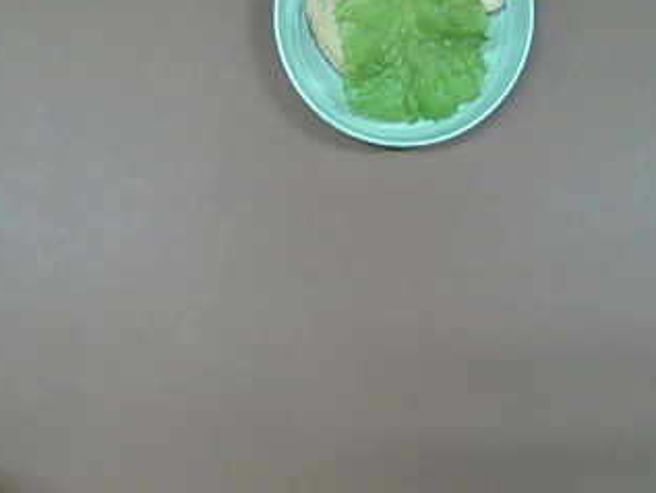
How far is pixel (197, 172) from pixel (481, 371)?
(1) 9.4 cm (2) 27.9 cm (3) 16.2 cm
2
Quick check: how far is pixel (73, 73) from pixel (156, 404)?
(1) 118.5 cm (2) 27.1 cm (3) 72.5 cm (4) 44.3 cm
2
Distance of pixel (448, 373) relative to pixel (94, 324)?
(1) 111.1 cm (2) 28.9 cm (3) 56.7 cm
2
